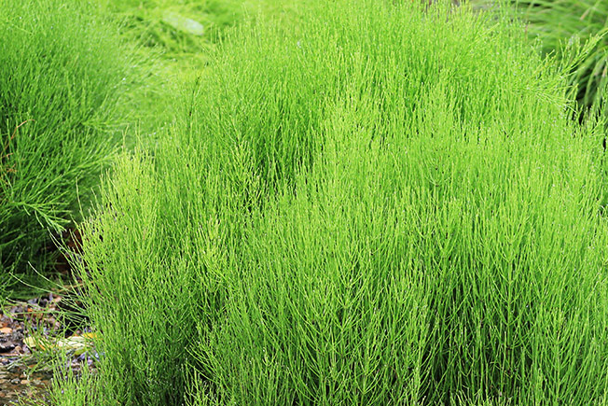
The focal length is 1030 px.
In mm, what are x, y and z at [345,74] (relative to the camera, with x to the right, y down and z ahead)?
(141, -432, 3501)

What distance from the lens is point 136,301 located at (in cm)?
321

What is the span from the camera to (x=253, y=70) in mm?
3635

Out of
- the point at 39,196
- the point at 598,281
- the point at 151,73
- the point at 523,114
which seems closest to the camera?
the point at 598,281

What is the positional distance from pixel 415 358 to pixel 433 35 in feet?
4.46

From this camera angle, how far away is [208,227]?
3.18 meters

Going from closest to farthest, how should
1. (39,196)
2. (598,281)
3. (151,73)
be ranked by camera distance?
(598,281)
(39,196)
(151,73)

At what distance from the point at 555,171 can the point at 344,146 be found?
0.62 m

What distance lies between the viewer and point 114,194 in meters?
4.00

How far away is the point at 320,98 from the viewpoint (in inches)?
138

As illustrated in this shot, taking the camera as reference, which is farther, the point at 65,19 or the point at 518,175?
the point at 65,19

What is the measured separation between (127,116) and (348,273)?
2427 millimetres

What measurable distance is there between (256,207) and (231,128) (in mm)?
473

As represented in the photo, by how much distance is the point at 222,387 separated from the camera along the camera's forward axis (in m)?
2.95

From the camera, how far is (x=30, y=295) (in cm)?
458

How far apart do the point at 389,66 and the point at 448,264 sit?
93 centimetres

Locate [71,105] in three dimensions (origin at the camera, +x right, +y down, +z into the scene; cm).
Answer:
(-96, -40, 439)

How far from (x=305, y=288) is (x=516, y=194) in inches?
24.8

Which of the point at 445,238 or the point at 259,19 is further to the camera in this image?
the point at 259,19

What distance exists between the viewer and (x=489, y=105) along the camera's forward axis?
11.9 feet

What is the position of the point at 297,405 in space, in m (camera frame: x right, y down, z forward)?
(-0.02, 0.60, 3.04)

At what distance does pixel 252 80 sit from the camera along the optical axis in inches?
142

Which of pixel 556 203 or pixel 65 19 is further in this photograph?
pixel 65 19
